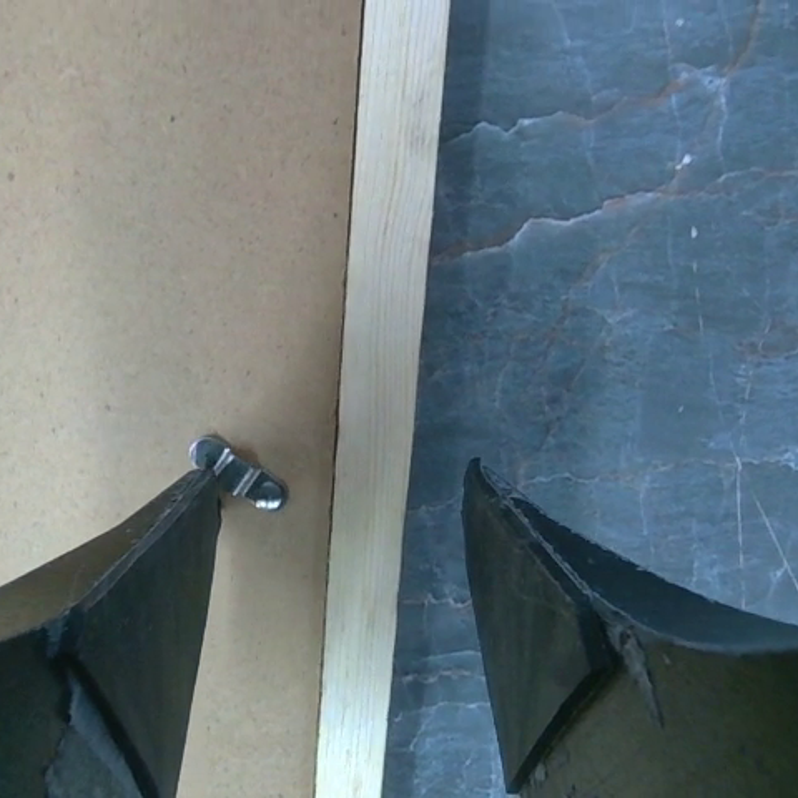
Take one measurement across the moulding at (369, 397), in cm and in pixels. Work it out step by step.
True span ≈ 1.7 cm
Endpoints: (338, 395), (416, 401)
Span in the image = √((416 − 338)² + (401 − 395)²) = 78 px
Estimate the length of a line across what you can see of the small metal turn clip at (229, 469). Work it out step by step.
True span ≈ 2.5 cm
Endpoints: (192, 444), (283, 505)
Span in the image = √((283 − 192)² + (505 − 444)²) = 110 px
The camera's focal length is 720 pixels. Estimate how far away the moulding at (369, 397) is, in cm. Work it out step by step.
Depth = focal length × true span / span in the image = 720 × 1.7 / 78 = 15.7 cm
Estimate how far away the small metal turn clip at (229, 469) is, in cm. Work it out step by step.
Depth = focal length × true span / span in the image = 720 × 2.5 / 110 = 16.4 cm
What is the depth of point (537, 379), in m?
0.16
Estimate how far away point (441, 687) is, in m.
0.17
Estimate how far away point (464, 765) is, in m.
0.18
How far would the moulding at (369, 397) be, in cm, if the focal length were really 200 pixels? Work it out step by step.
Depth = focal length × true span / span in the image = 200 × 1.7 / 78 = 4.4 cm
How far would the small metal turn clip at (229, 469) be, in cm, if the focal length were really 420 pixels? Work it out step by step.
Depth = focal length × true span / span in the image = 420 × 2.5 / 110 = 9.5 cm
